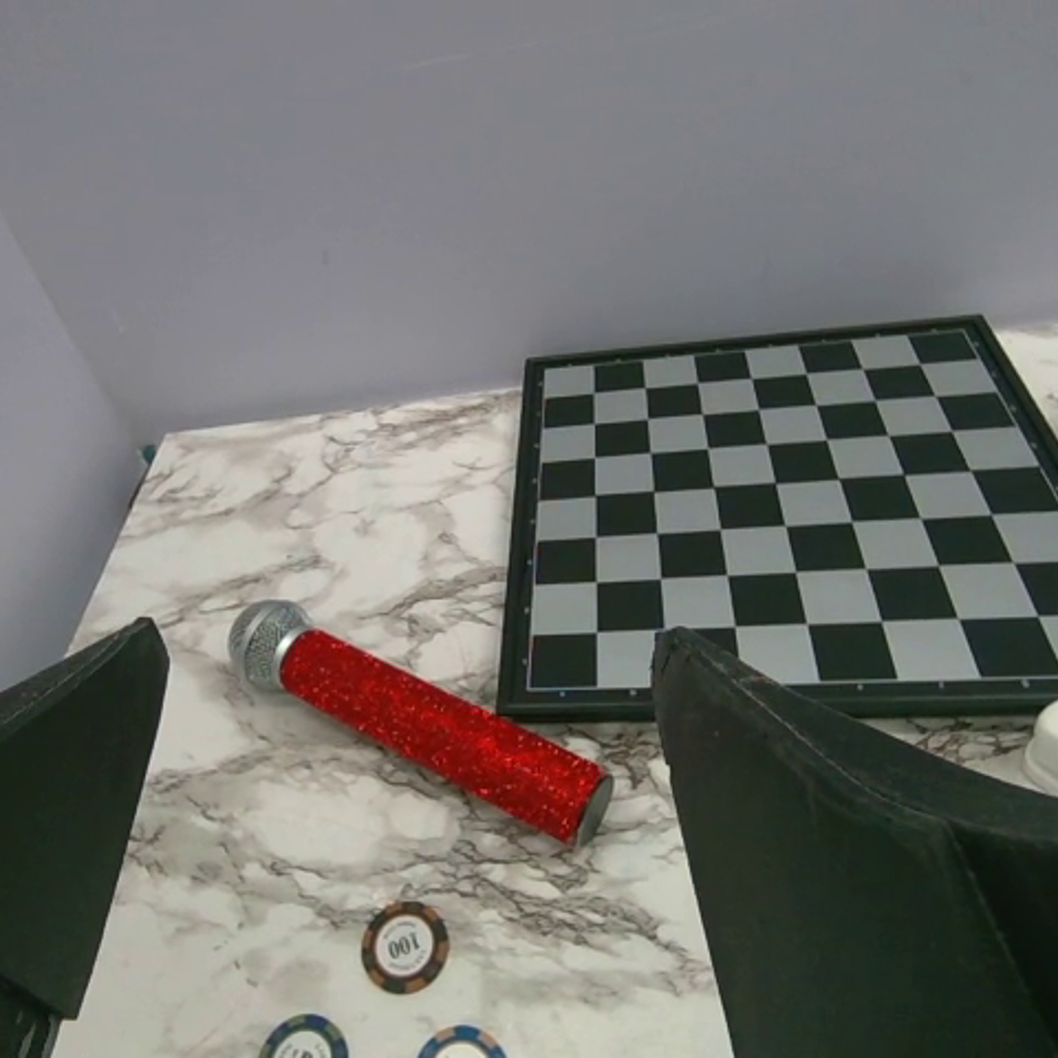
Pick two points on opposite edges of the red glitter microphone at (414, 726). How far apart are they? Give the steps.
Real size ≈ 3.8 cm
Opposite edges: (401, 754), (435, 685)
Size in pixels = √((435 − 401)² + (754 − 685)²) = 77 px
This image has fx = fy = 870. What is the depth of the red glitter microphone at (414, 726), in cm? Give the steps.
Distance = focal length × real size / size in pixels = 870 × 3.8 / 77 = 42.9 cm
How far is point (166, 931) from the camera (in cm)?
41.4
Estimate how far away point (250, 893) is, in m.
0.420
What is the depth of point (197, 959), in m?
0.401
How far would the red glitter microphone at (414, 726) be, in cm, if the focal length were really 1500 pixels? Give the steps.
Distance = focal length × real size / size in pixels = 1500 × 3.8 / 77 = 74.0 cm
